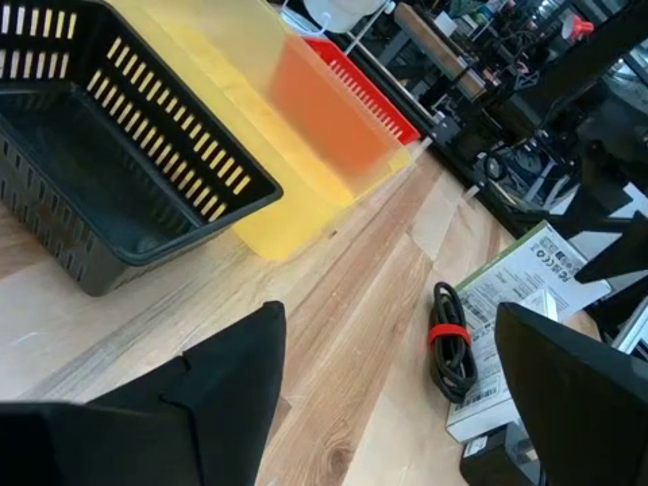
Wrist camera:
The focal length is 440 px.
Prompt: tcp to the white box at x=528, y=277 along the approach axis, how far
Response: 256 millimeters

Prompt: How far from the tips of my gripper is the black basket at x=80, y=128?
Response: 245 millimeters

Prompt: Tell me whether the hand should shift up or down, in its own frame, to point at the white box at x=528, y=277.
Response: Down

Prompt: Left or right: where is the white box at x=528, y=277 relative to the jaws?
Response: Right

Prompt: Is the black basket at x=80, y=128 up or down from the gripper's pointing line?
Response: Up

